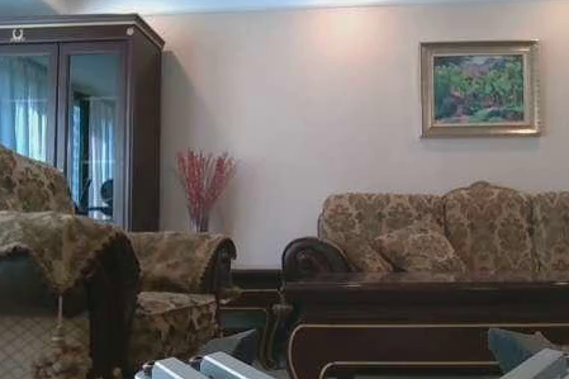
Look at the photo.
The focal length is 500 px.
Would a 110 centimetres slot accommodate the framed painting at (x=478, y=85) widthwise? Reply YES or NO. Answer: YES
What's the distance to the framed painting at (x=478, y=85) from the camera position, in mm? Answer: 3332 millimetres
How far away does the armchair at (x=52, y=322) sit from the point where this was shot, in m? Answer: 1.061 metres
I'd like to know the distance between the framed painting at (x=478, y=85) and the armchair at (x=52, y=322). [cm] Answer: 295.2 centimetres
